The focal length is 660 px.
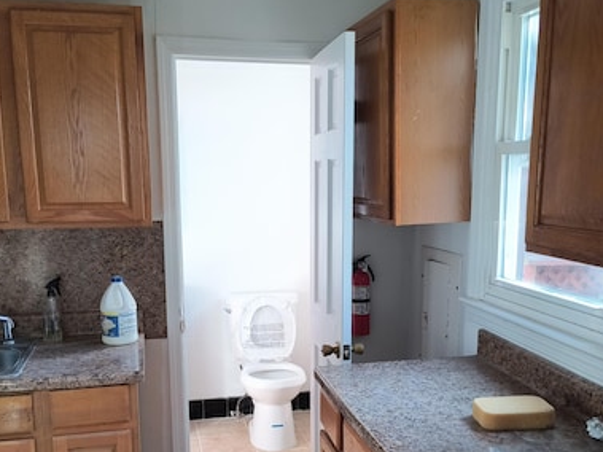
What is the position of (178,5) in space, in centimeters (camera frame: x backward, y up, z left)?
(-270, 86, 48)

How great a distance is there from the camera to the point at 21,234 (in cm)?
261

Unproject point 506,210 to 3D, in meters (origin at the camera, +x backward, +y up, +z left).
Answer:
(-2.19, 0.05, -0.68)

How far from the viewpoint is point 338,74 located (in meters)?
2.34

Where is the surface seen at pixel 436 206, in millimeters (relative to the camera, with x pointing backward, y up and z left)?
(-2289, 66, -467)

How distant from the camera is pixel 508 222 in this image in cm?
220

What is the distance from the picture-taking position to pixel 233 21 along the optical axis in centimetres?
276

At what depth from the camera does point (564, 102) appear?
137 cm

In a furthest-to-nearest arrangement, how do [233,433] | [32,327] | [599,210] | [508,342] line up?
[233,433], [32,327], [508,342], [599,210]

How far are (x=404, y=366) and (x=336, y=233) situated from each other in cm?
53

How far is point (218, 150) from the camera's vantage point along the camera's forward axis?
3.96m

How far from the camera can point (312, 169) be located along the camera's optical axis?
277 cm

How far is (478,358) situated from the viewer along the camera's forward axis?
2223mm

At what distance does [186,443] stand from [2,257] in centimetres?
107

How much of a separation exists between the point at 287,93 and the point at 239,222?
816mm

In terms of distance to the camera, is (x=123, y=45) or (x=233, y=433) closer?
(x=123, y=45)

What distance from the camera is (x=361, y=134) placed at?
256 cm

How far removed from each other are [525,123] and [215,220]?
224 cm

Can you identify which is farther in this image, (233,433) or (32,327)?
(233,433)

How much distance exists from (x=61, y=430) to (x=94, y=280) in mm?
700

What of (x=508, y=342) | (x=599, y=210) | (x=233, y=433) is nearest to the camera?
(x=599, y=210)

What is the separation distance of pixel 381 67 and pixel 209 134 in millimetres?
1829

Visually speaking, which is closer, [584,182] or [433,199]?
[584,182]
